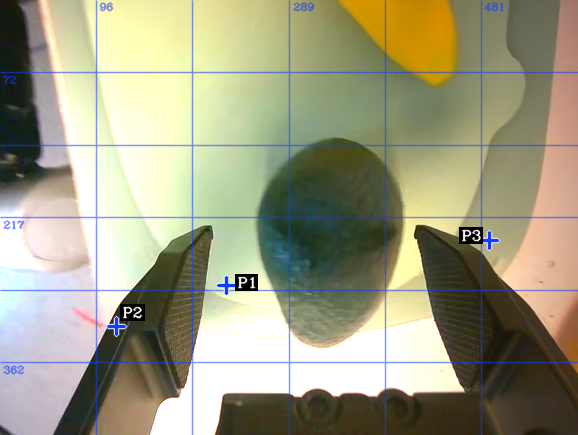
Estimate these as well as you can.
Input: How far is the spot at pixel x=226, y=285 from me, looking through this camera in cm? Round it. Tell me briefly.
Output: 18 cm from the camera.
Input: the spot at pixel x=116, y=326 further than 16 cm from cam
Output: No.
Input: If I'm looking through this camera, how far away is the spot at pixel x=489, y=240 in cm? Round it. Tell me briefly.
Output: Roughly 17 cm.
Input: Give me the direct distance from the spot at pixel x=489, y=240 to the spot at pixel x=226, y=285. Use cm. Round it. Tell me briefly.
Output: Close to 13 cm.
